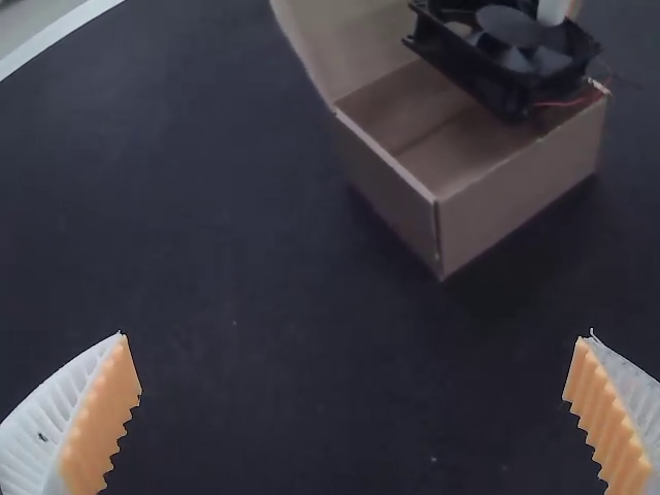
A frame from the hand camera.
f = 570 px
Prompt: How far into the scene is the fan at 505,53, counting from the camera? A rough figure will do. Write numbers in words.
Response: thirty-two centimetres

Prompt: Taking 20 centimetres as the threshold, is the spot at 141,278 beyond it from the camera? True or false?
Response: true

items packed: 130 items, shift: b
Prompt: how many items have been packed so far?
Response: 130 items have been packed so far.

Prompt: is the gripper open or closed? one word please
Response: open

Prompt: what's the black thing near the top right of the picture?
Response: it's a small square cooling fan with wires.

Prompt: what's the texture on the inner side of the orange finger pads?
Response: wavy ridges

